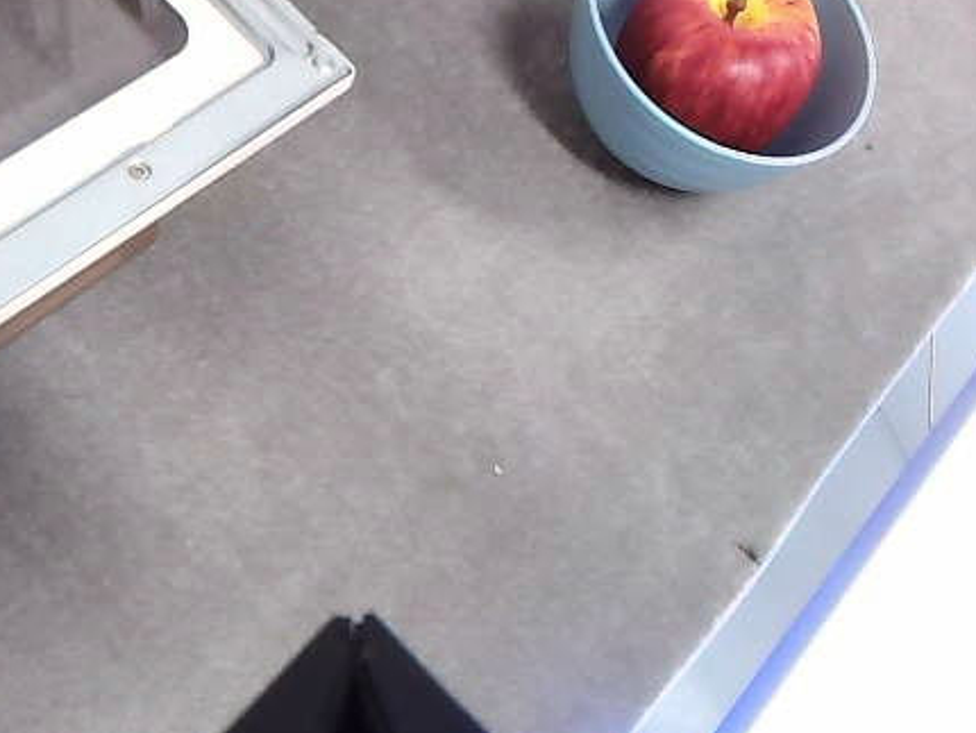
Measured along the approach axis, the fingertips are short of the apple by 11.9 in.
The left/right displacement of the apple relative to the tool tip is 5.3 in to the right.
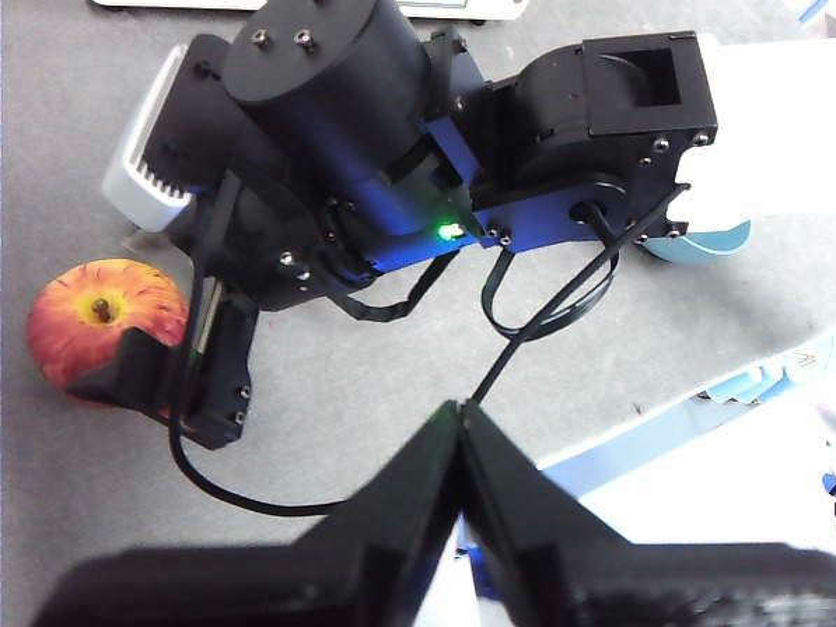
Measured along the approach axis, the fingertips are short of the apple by 7.1 in.
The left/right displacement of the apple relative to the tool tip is 7.2 in to the left.
